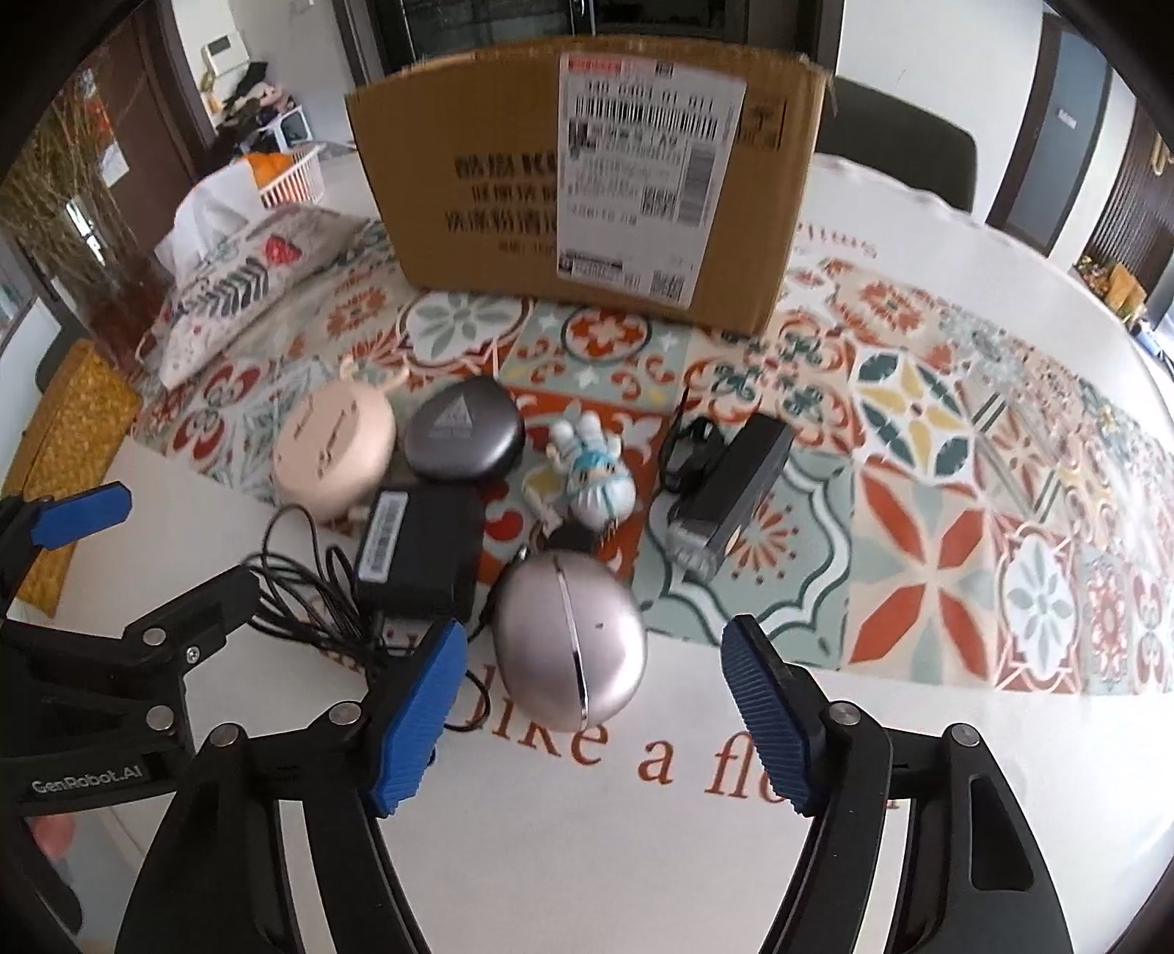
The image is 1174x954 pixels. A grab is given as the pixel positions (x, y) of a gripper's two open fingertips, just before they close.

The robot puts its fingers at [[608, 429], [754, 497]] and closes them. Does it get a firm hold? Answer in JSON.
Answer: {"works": false, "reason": "finger_hits_object"}

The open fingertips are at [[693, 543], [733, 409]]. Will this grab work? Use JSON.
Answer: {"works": false, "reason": "finger_hits_object"}

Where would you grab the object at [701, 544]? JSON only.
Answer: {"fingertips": [[634, 443], [775, 529]]}

